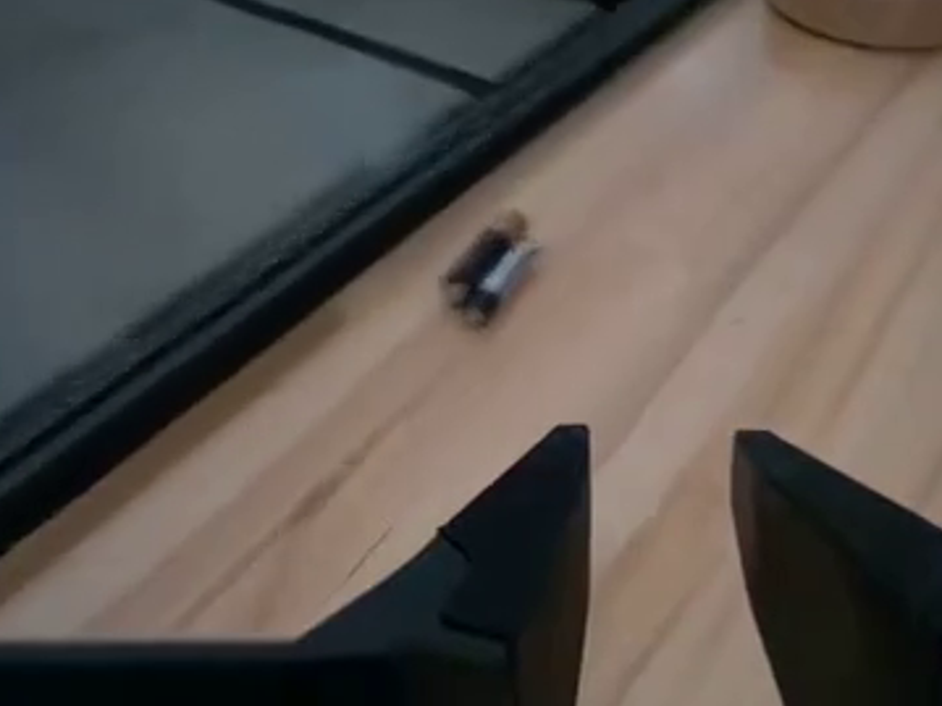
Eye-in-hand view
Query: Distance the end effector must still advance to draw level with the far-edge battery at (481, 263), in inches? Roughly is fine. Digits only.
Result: 9
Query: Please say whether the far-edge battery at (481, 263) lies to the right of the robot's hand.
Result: no
